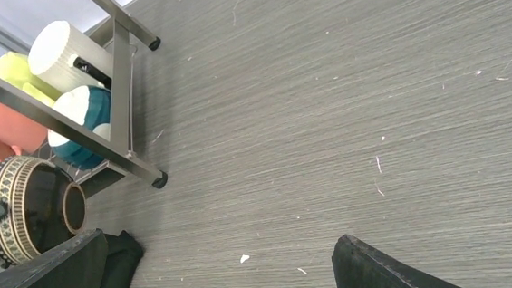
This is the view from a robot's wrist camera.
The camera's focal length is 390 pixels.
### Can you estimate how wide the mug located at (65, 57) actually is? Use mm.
81 millimetres

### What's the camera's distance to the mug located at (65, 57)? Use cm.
50.8 centimetres

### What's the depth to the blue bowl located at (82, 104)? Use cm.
48.5 centimetres

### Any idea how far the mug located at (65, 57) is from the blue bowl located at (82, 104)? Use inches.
3.0 inches

